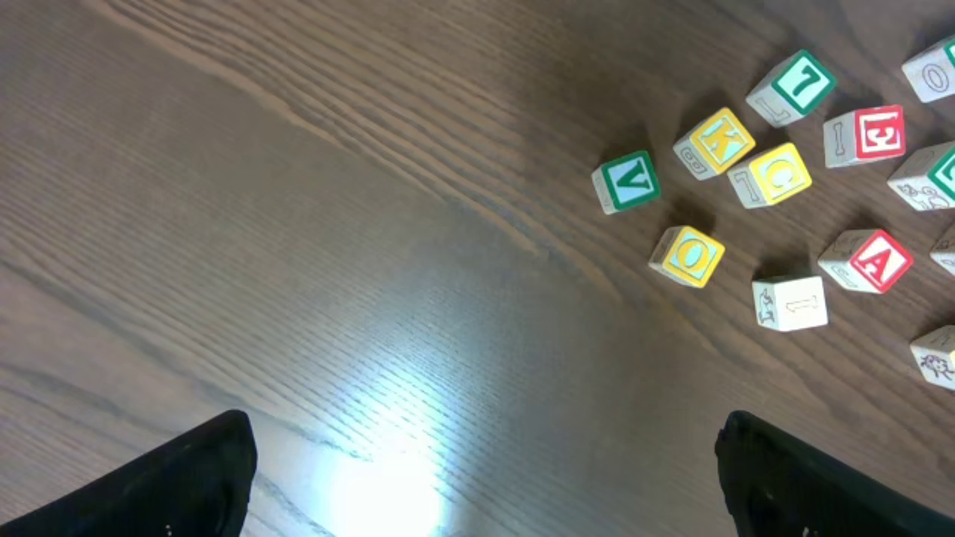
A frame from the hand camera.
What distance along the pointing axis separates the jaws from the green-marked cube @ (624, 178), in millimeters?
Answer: 220 millimeters
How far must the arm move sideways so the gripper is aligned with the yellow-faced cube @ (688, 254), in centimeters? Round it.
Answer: 13 centimeters right
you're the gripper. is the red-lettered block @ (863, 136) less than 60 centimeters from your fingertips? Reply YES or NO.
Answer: YES
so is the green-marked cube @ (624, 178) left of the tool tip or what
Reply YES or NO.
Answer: NO
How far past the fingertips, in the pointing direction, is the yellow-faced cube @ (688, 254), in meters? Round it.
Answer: 0.20 meters
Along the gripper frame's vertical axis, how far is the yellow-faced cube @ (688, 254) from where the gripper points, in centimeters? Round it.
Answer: 5 centimeters down
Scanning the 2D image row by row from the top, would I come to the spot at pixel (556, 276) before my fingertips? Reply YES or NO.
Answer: YES
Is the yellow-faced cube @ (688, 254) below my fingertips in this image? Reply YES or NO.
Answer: NO
